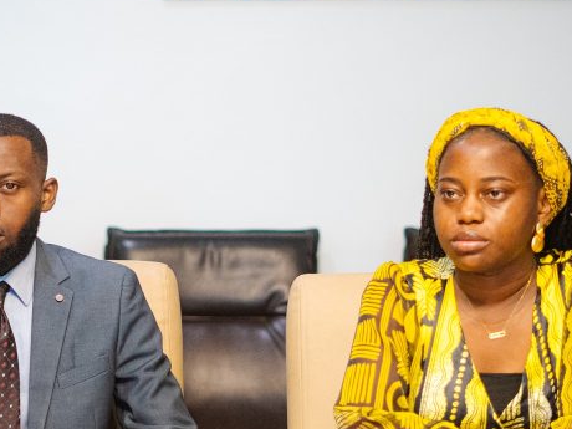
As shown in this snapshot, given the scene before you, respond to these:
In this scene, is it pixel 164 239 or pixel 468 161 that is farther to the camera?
pixel 164 239

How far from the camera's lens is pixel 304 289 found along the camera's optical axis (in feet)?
7.61

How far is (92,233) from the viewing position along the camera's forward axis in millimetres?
3887

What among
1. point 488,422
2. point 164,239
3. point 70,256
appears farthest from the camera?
point 164,239

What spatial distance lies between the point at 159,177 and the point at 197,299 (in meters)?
0.64

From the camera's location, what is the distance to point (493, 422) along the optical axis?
2.11 m

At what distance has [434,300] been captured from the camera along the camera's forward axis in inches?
89.6

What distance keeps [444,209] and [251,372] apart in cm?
125

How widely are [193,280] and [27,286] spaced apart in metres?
0.96

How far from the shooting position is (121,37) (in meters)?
3.91

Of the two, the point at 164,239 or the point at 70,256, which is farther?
the point at 164,239

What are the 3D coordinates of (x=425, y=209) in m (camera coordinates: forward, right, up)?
(2.52, 0.29, 0.01)

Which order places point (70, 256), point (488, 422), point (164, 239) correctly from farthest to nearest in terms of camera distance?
1. point (164, 239)
2. point (70, 256)
3. point (488, 422)

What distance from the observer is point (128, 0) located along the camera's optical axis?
3.91m

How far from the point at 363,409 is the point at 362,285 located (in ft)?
1.11

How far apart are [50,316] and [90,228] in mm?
1472

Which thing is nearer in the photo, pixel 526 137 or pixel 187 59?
pixel 526 137

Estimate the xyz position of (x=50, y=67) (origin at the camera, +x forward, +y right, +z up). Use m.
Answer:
(3.90, -0.75, 0.46)

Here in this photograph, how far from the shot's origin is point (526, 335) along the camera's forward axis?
2205 mm

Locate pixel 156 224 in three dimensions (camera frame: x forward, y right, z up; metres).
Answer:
(3.89, -0.41, -0.03)

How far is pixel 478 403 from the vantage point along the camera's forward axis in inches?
83.4

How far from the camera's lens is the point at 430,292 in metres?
2.28

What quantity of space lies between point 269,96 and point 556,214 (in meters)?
1.68
